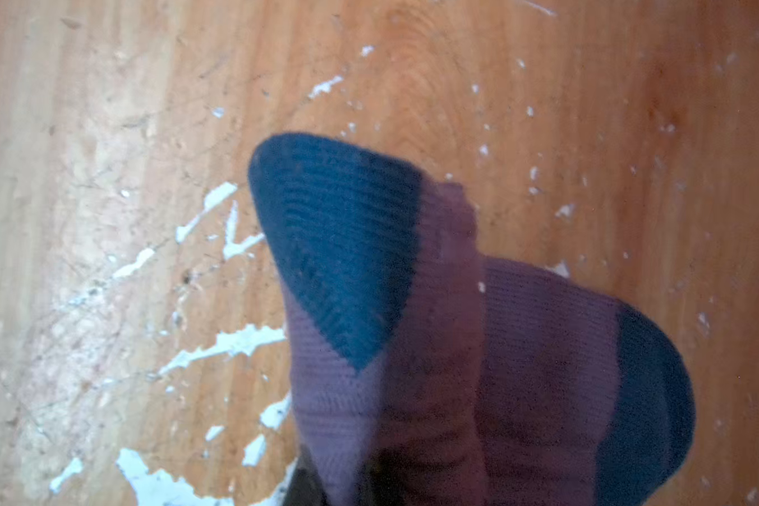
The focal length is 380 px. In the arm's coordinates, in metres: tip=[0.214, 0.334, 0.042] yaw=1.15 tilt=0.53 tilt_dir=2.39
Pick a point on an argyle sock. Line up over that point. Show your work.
Argyle sock: at (584, 390)
Where the gripper would land: (337, 458)
Gap right in the picture ≈ 0.093 m
Gap up in the picture ≈ 0.002 m
Picture right, in the arm's axes = (cos(yaw), sin(yaw)) = (cos(1.15), sin(1.15)) = (0.408, 0.913)
Picture up, in the arm's axes = (-sin(yaw), cos(yaw)) = (-0.913, 0.408)
Move = gap right × picture right + gap up × picture up = 0.093 × (0.408, 0.913) + 0.002 × (-0.913, 0.408) = (0.036, 0.086) m
Goal = tip + move = (0.214, 0.334) + (0.036, 0.086) = (0.250, 0.420) m
Length of the move = √(0.036² + 0.086²) = 0.093 m
Lined up before the move (within 0.02 m)? 0.093 ≥ 0.02, so no
